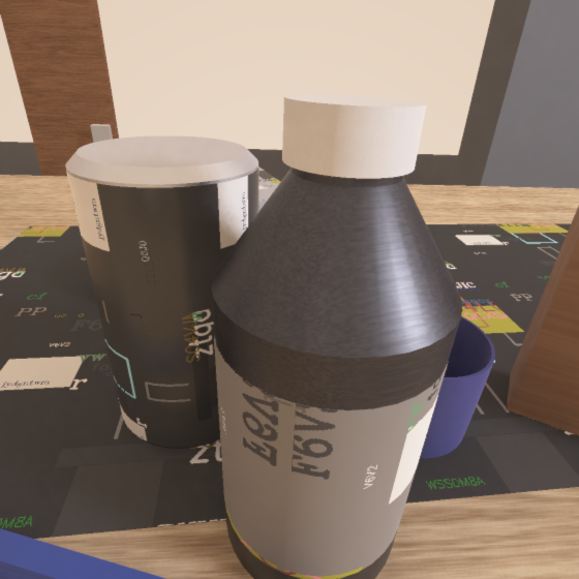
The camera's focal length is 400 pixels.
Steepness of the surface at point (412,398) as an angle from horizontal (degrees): 89 deg
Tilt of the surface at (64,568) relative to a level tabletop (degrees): 0 deg
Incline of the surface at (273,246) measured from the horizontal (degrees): 56 deg
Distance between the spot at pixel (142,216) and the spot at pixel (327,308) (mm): 71 millimeters
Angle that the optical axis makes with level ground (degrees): 29 deg
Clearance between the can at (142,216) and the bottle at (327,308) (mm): 14 millimeters
